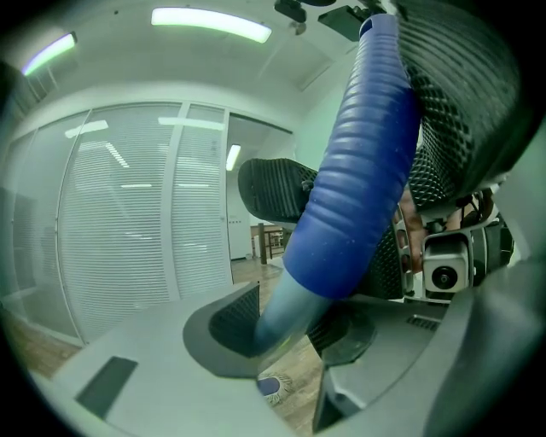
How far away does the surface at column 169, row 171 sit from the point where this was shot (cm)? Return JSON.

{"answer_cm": 86.0}

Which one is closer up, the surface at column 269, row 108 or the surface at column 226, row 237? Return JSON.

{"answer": "surface at column 226, row 237"}

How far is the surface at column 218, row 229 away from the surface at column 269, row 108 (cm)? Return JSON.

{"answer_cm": 173.5}

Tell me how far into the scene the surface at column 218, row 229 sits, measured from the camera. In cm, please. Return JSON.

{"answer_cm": 103.9}

